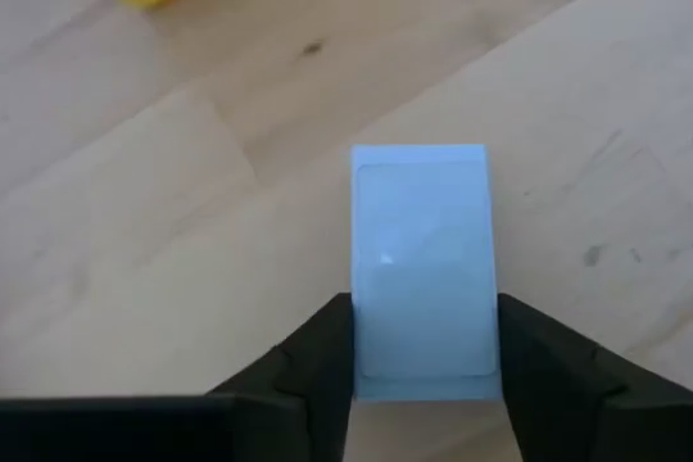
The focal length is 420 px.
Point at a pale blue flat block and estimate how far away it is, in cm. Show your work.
Pixel: (425, 244)
Edges: (420, 145), (429, 401)
Size in pixels = √((429 − 420)² + (401 − 145)²) = 256 px
Actual size ≈ 5.8 cm
Distance = focal length × actual size ÷ size in pixels = 420 × 5.8 ÷ 256 = 9.5 cm
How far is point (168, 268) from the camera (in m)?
0.110
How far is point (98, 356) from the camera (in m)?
0.108
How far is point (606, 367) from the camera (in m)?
0.066
